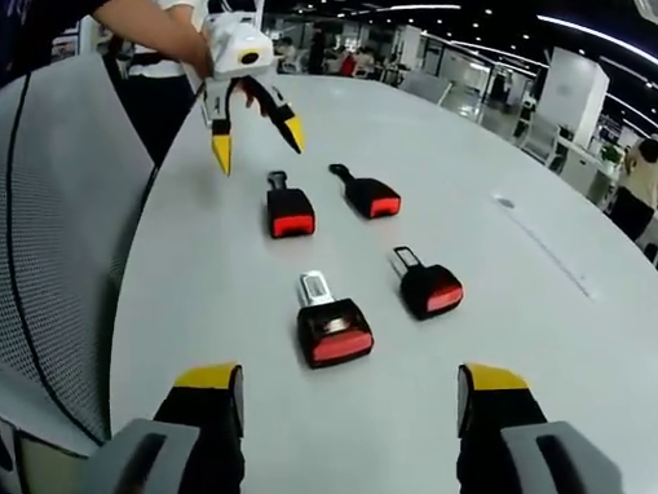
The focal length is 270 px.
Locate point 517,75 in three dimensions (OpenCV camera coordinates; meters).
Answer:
(3.832, -3.595, 3.816)

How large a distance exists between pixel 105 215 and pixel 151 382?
249mm

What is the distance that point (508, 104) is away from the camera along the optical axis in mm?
4165

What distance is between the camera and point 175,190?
36.1cm

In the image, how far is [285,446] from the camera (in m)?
0.14

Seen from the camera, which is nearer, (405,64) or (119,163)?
(119,163)

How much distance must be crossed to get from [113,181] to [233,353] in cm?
31.0

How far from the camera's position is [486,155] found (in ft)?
2.25

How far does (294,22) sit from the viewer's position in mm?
4696

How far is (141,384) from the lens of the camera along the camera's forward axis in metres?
0.15

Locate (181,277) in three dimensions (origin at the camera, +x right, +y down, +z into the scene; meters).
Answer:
(-0.145, 0.029, 0.241)

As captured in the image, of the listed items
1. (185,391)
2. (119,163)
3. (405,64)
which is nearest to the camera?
(185,391)

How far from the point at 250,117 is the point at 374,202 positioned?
54.5 cm

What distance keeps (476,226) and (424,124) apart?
0.58 m

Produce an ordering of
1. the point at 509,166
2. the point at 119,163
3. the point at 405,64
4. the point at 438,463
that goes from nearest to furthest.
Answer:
the point at 438,463
the point at 119,163
the point at 509,166
the point at 405,64

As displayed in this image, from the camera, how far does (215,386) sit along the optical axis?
0.264ft

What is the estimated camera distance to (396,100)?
42.67 inches

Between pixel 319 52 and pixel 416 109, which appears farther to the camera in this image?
pixel 319 52

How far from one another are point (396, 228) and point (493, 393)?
284 millimetres

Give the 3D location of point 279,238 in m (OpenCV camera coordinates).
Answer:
(-0.054, -0.009, 0.298)

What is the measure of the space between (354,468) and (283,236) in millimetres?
234

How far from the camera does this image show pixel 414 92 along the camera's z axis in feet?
4.66
